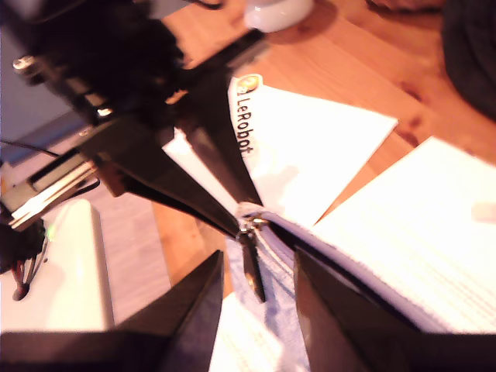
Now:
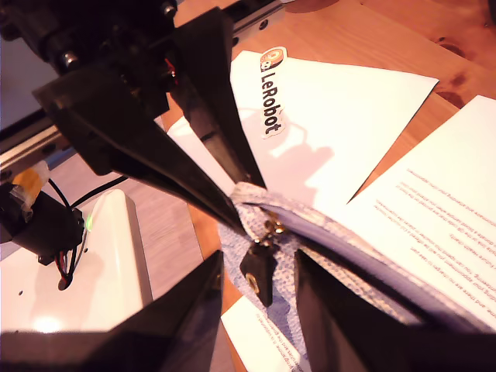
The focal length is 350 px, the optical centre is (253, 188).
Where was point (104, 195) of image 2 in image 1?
[68, 204]
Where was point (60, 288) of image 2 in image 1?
[14, 299]
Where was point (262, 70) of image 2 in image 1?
[238, 94]
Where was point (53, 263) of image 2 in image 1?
[9, 272]
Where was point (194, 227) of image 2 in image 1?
[162, 241]
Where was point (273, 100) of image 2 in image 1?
[246, 124]
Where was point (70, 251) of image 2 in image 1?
[29, 260]
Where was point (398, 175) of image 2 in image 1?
[359, 204]
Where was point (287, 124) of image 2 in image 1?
[260, 148]
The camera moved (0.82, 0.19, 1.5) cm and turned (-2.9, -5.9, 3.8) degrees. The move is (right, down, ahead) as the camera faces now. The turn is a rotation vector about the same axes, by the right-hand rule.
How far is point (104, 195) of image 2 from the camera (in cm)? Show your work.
Same point in image 1: (68, 204)
Lens distortion: small
Corrected for the turn = (68, 204) rotated by (2.9, 5.9, -3.8) degrees = (113, 196)
Parallax in x = 113 - 104 = 9 px, too small to triangulate
Depth ≈ 47.9 cm
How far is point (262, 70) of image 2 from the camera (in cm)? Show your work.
Same point in image 1: (238, 94)
Lens distortion: small
Corrected for the turn = (238, 94) rotated by (2.9, 5.9, -3.8) degrees = (267, 75)
Parallax in x = 267 - 262 = 5 px, too small to triangulate
Depth ≈ 49.3 cm
